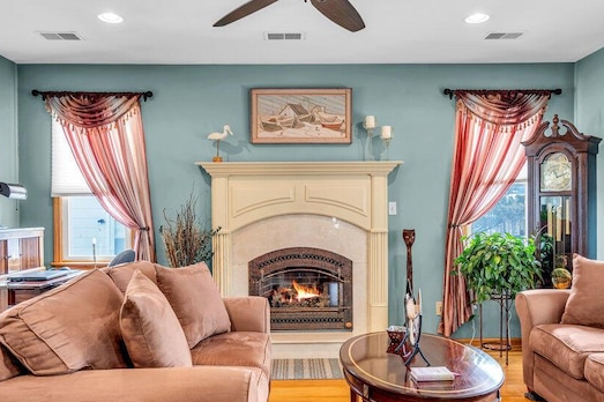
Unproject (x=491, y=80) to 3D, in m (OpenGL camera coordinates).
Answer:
(1.76, 1.12, -4.17)

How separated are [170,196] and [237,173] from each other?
0.68m

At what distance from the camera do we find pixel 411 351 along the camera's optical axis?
89.4 inches

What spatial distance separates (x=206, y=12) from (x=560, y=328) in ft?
9.98

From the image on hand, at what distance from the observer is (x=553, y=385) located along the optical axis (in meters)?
2.64

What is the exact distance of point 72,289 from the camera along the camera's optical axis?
5.93ft

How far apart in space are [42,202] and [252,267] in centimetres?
202

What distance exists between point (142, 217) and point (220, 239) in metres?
0.73

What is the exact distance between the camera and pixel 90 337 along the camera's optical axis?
169 cm

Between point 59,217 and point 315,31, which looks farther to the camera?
point 59,217

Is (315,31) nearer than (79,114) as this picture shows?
Yes

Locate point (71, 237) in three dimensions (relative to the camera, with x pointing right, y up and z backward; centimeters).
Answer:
(-215, -34, -413)

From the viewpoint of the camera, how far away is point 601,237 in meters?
3.77

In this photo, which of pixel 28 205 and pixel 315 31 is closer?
pixel 315 31

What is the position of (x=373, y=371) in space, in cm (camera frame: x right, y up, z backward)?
(33, -80, -206)

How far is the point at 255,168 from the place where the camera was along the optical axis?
3957 mm

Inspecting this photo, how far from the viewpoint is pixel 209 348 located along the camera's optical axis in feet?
7.65

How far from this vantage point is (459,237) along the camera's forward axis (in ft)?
13.4

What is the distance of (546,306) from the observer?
2867 mm

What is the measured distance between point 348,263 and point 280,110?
1538 millimetres

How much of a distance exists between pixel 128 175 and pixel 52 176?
726mm
